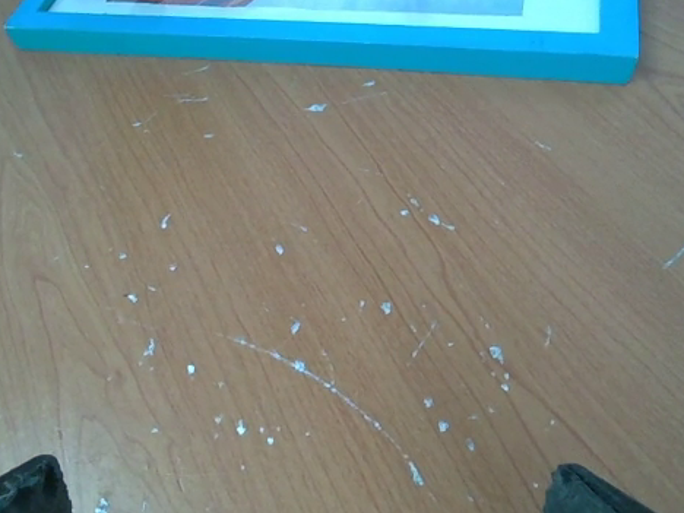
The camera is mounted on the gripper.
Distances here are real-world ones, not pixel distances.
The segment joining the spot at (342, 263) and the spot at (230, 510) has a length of 13 centimetres.
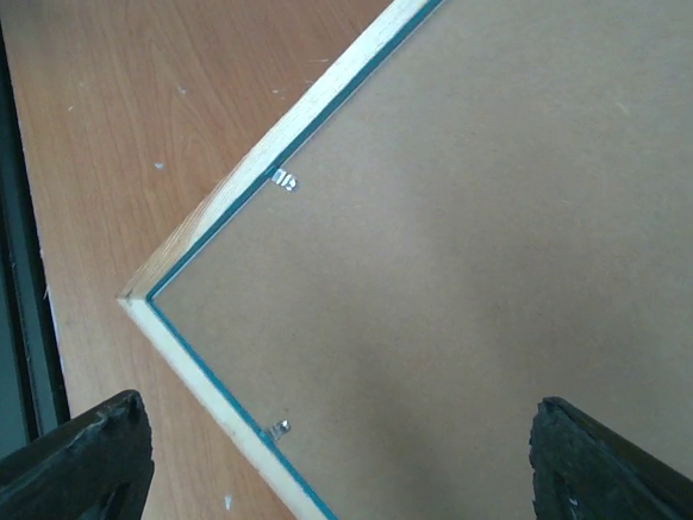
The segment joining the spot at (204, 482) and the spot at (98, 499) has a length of 24 centimetres.
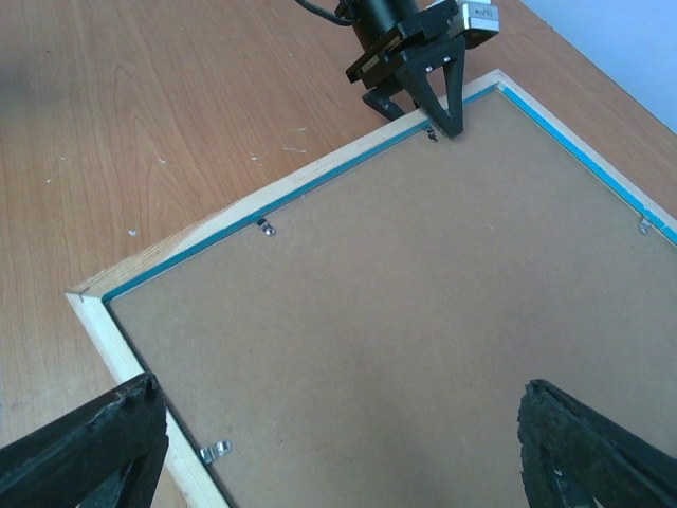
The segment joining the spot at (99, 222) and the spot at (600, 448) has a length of 36 centimetres.
